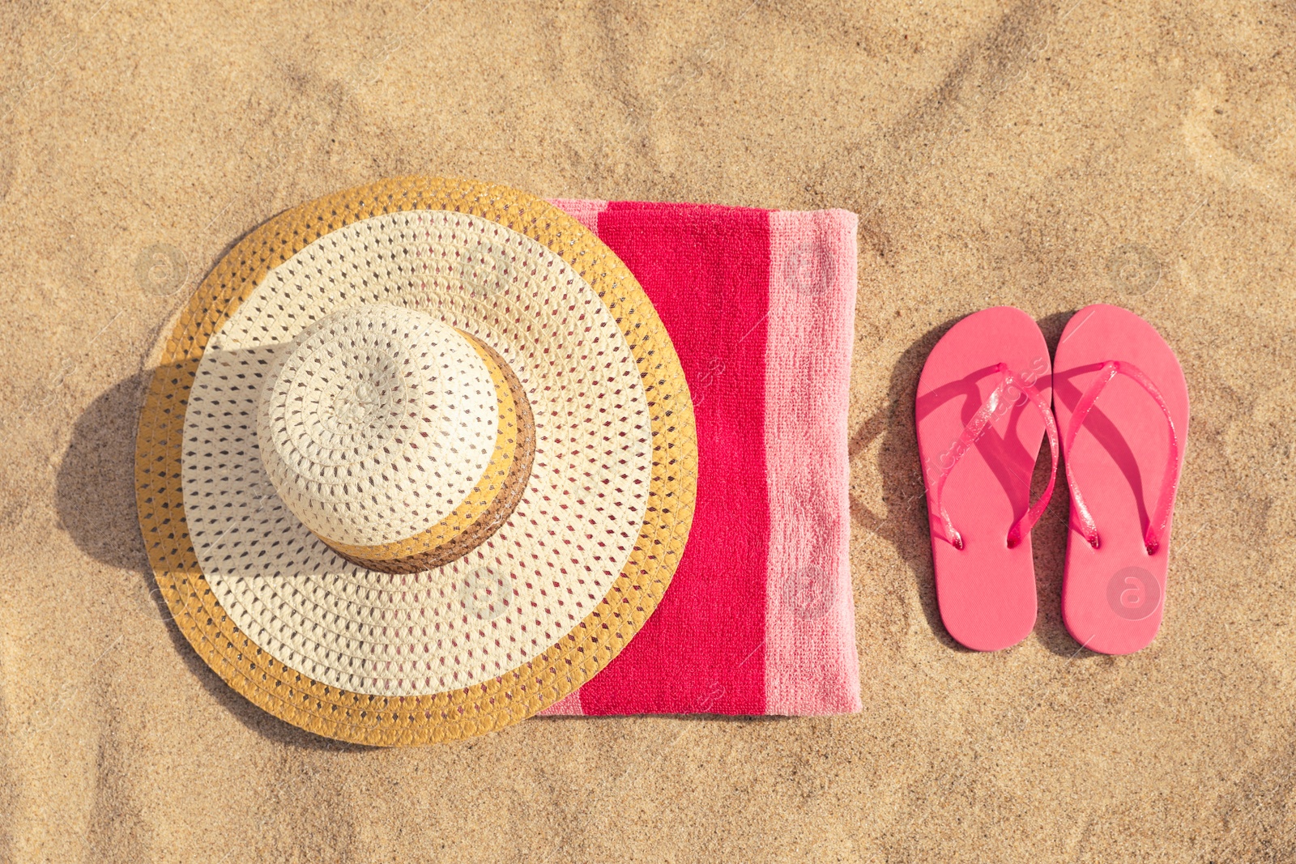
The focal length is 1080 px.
camera to the pink flip flop located at (1119, 474) distance pls
[A] 90 centimeters
[B] 166 centimeters

A

Depth of the hat crown located at (376, 423) from the viewer?
[A] 63 centimeters
[B] 103 centimeters

A

Checking: how far is the hat crown located at (376, 423) from the pink flip flop located at (1119, 474)?
[A] 62 centimeters
[B] 43 centimeters

A

Give me the depth of the flip flop strap located at (1165, 477).
[A] 148 centimeters
[B] 246 centimeters
[C] 89 centimeters
[D] 409 centimeters

C

